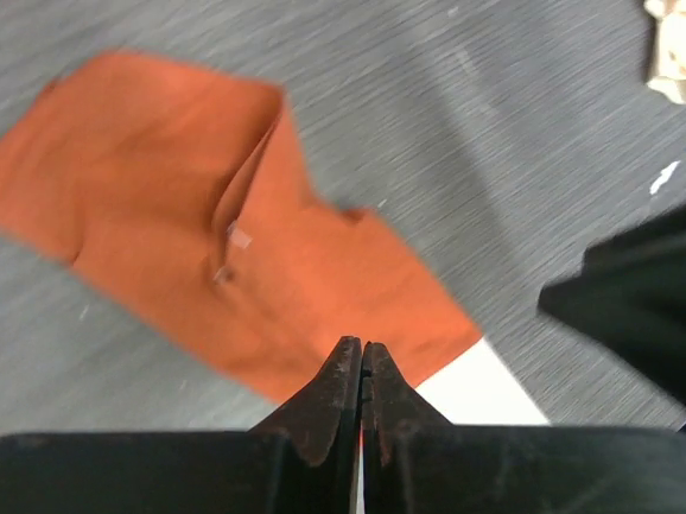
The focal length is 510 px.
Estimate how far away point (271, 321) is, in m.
0.219
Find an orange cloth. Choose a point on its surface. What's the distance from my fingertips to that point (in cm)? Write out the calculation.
Where the fingertips would meet: at (358, 349), depth ≈ 14.9 cm
Orange cloth: at (143, 177), depth ≈ 19.7 cm
Ahead = object depth - fingertip depth = 19.7 - 14.9 = 4.8 cm
Right of the fingertips ≈ -8.4 cm
Down from the fingertips ≈ -6.1 cm
Straight-line distance = sqrt(ahead^2 + right^2 + down^2) = sqrt(4.8^2 + (-8.4)^2 + (-6.1)^2) = 11.4 cm
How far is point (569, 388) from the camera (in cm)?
29.2
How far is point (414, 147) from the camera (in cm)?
24.8
